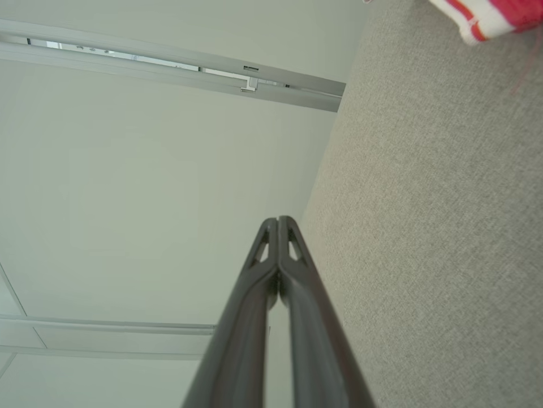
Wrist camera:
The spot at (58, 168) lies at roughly 29.7 in from the camera.
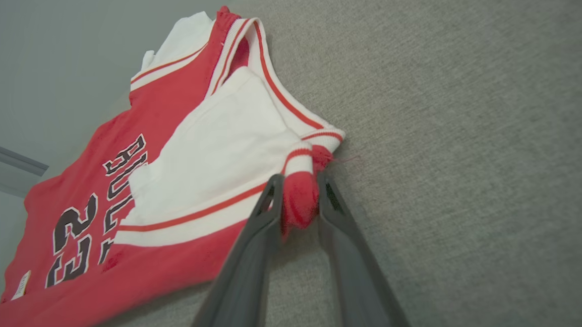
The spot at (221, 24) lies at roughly 8.8 in from the camera.
